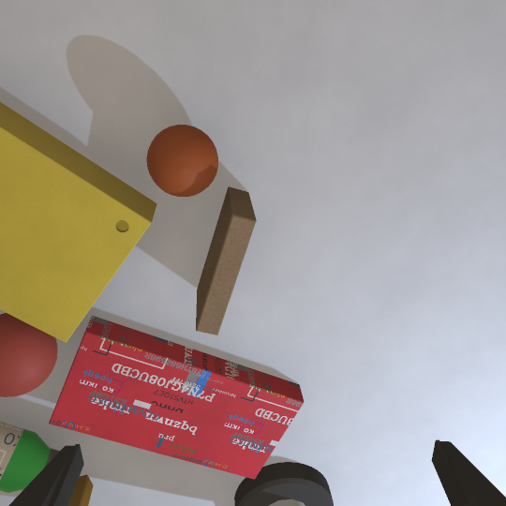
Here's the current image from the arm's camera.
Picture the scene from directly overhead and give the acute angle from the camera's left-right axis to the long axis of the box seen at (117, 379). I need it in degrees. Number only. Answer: 26
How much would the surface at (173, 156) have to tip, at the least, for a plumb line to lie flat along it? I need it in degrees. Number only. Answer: 67
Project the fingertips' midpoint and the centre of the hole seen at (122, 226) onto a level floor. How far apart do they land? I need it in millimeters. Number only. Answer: 67
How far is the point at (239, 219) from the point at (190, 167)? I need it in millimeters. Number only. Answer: 40
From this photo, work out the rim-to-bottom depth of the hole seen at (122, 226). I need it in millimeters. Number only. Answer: 4
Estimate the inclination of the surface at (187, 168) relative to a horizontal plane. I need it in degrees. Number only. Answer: 10
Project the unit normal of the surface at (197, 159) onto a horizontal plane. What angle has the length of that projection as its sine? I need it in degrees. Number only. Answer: 30
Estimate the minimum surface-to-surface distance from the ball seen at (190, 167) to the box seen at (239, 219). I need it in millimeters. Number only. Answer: 14
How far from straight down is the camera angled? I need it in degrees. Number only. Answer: 25
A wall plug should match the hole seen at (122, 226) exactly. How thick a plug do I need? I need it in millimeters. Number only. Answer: 8
